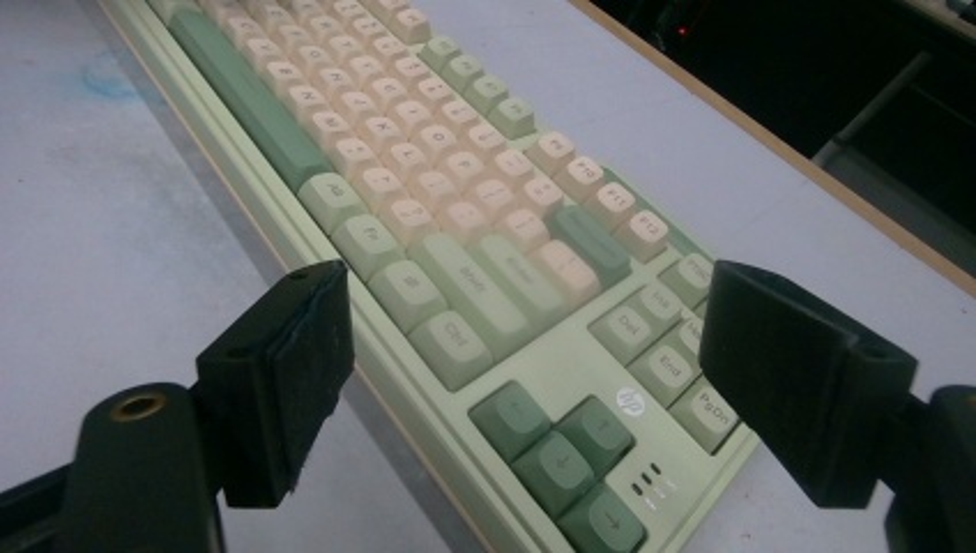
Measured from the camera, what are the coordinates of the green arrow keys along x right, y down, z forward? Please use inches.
(0.8, 1.9, 5.6)
